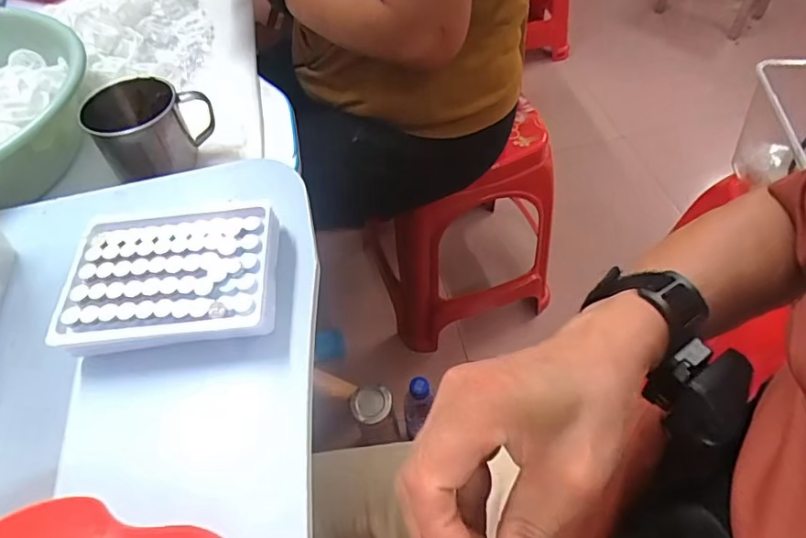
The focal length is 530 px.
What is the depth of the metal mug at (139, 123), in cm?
49.5
